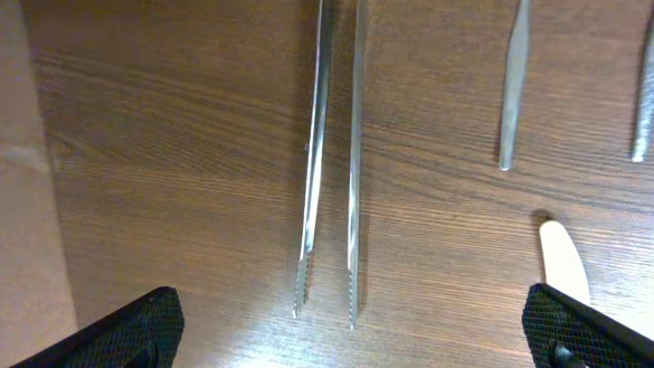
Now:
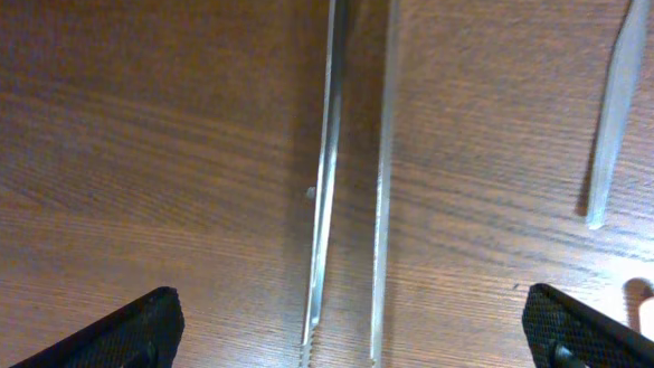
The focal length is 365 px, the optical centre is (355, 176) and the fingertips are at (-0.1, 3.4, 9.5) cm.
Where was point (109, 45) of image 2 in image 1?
[160, 38]
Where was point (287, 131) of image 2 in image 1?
[291, 103]
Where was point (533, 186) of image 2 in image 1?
[462, 140]
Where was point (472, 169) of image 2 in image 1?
[419, 129]
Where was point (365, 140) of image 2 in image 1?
[344, 108]
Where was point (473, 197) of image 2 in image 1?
[420, 149]
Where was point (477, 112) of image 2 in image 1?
[421, 88]
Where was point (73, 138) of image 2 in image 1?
[139, 109]
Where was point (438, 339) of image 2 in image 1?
[400, 261]
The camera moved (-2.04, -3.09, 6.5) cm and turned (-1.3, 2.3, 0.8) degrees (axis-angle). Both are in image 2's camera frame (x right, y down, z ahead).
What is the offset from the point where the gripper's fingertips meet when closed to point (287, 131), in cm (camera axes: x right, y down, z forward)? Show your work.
In image 1: (291, 103)
Lens distortion: small
With the camera's turn undone = (291, 103) rotated by (1.3, -2.3, -0.8) degrees = (274, 95)
Shift in y = 95 - 131 = -36 px
Pixels from centre = 95 - 176 = -81 px
Depth = (focal length × move down - pixels from centre × move ahead) / shift = (365 × (-3.09) - (-81) × 6.5) / (-36) = (-1127.85 - (-526.5)) / (-36) = -601.35 / (-36) = 16.7 cm
Right of the camera = (x - centre x) × depth / focal length = (287 - 355) × 16.7 / 365 = -3.1 cm
Down from the camera = (y - centre y) × depth / focal length = (131 - 176) × 16.7 / 365 = -2.1 cm
From the fingertips = (right, down, depth) - fingertips = (-3.1, -2.1, 16.7) - (-0.1, 3.4, 9.5) = (-3.0, -5.5, 7.2) cm
Is that point where the fingertips would close? no
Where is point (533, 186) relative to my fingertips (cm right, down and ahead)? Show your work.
In image 1: (462, 140)
Lens distortion: small
With the camera's turn undone = (462, 140) rotated by (1.3, -2.3, -0.8) degrees = (446, 131)
Shift in x = 446 - 533 = -87 px
Pixels from centre = 446 - 355 = 91 px
Depth = (focal length × move right - pixels from centre × move ahead) / shift = (365 × (-2.04) - 91 × 6.5) / (-87) = (-744.6 - 591.5) / (-87) = -1336.1 / (-87) = 15.4 cm
Right of the camera = (x - centre x) × depth / focal length = (533 - 355) × 15.4 / 365 = 7.5 cm
Down from the camera = (y - centre y) × depth / focal length = (186 - 176) × 15.4 / 365 = 0.4 cm
From the fingertips = (right, down, depth) - fingertips = (7.5, 0.4, 15.4) - (-0.1, 3.4, 9.5) = (7.6, -3.0, 5.9) cm
Is that point where the fingertips would close? no
